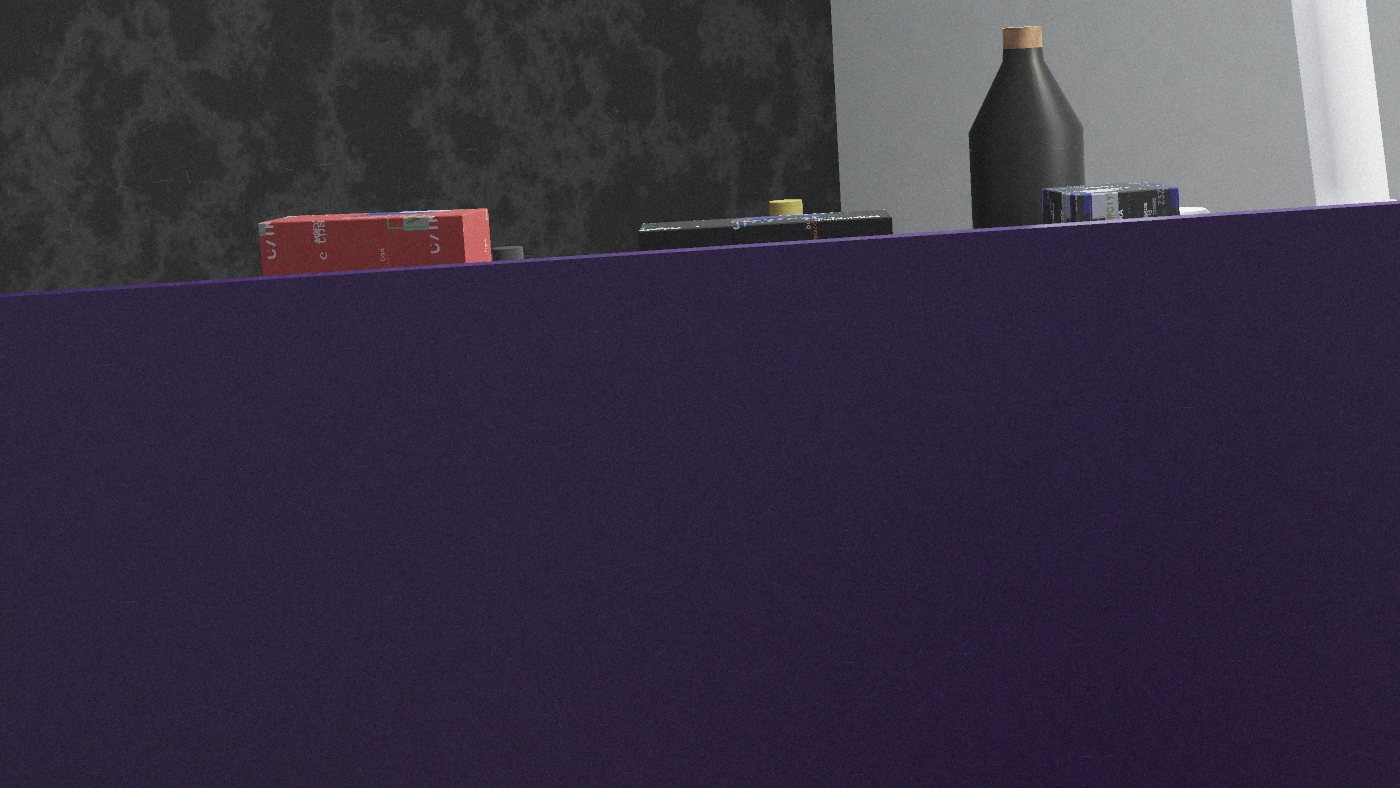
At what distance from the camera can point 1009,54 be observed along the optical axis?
183.5cm

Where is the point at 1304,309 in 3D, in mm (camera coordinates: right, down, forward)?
(367, -51, 1458)

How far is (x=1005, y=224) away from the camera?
182.8 centimetres

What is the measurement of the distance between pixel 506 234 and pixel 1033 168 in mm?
3483

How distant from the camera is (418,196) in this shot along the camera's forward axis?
506.3cm

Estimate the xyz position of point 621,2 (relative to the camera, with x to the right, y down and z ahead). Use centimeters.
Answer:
(-17.6, -88.0, 539.8)

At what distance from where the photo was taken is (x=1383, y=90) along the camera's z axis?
15.633ft

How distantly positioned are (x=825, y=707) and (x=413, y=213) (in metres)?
0.558

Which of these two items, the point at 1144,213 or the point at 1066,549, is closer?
the point at 1066,549

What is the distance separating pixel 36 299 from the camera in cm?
140.2

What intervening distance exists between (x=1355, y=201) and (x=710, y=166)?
367.8cm

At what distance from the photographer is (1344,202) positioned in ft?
6.560

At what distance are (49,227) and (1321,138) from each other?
3.042m

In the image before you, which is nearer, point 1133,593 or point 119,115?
point 1133,593

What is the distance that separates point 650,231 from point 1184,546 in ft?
1.469

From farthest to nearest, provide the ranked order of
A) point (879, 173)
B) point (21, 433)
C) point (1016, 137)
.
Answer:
point (879, 173) > point (1016, 137) > point (21, 433)

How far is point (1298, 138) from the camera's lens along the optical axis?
193.93 inches

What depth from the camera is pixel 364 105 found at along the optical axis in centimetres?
495.4

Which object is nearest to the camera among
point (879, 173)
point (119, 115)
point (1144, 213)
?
point (1144, 213)

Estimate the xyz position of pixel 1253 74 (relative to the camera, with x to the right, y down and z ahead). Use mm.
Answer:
(1148, -663, 4983)

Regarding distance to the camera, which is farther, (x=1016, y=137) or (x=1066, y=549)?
(x=1016, y=137)

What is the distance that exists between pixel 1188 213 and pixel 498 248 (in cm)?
66.9

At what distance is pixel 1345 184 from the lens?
199.7 cm
